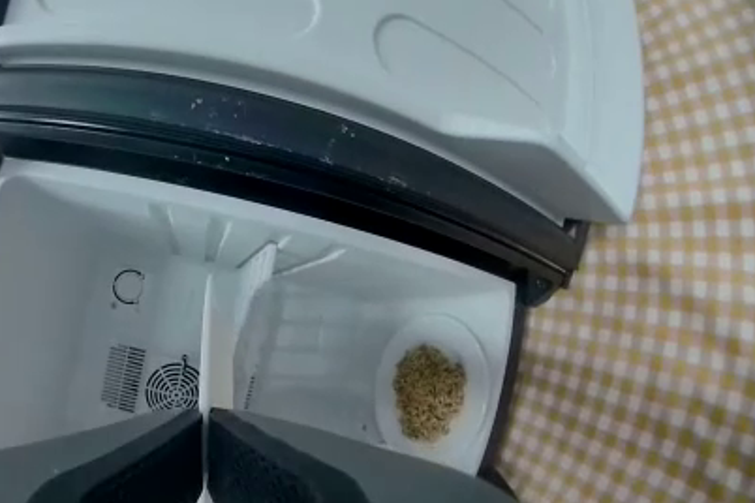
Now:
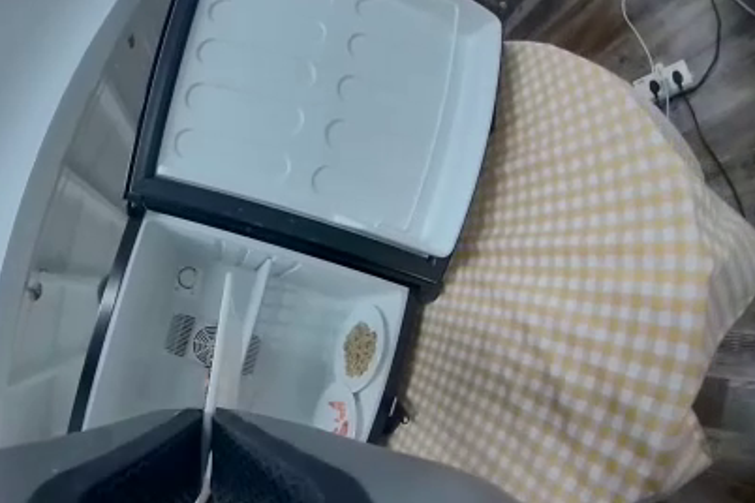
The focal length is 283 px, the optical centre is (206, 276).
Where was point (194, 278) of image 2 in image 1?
[139, 287]
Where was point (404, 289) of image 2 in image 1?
[509, 287]
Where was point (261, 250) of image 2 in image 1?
[257, 222]
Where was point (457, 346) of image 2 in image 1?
[601, 380]
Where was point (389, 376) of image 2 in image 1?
[490, 435]
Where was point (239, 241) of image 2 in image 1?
[206, 204]
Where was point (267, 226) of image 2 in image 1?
[280, 143]
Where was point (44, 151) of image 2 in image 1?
out of view
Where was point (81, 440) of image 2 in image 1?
on the gripper
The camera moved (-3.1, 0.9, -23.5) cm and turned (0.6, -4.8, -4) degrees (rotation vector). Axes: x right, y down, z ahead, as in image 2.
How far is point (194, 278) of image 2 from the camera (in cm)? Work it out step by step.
Same point in image 1: (139, 287)
Lens distortion: small
With the camera's turn undone = (139, 287) rotated by (-0.6, 4.8, 4) degrees = (163, 286)
Parallax in x = 163 - 194 = -31 px
Pixels from centre = 163 - 206 = -43 px
Depth = (focal length * move right - pixels from centre * move ahead) / parallax = (283 * (-3.1) - (-43) * (-23.5)) / (-31) = (-877.3 - 1010.5) / (-31) = -1887.8 / (-31) = 60.9 cm
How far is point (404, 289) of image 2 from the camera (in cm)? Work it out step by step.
Same point in image 1: (509, 287)
Lens distortion: too large to triangulate
Depth by eye ~ 38.5 cm
